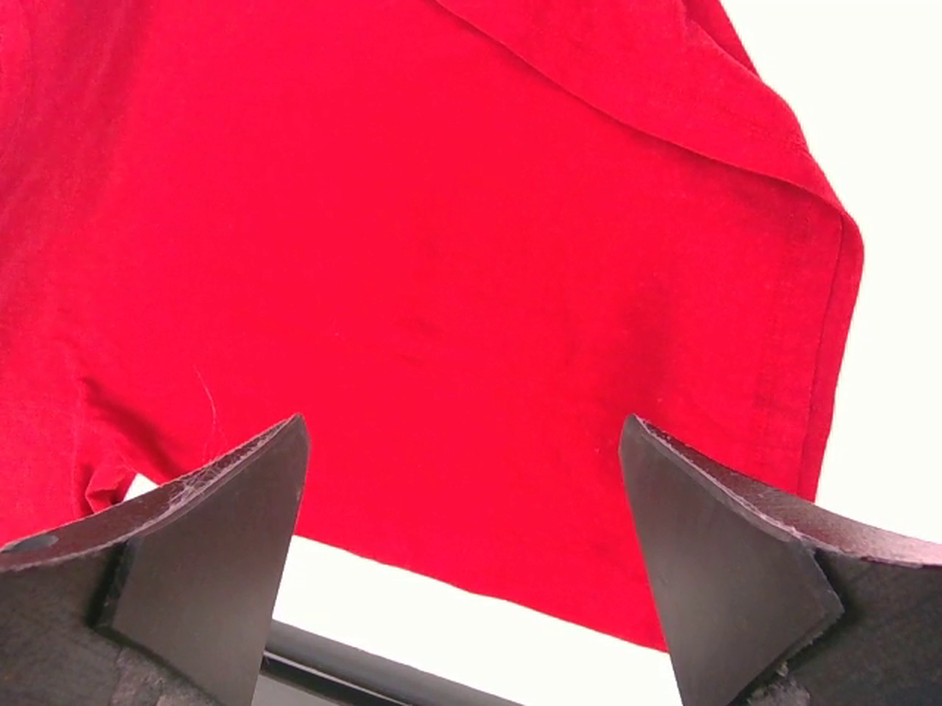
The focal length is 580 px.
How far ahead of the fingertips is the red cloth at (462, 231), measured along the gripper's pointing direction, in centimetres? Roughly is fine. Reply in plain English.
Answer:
The axial distance from the jaws to the red cloth at (462, 231) is 19 centimetres.
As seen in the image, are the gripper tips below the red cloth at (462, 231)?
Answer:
Yes.
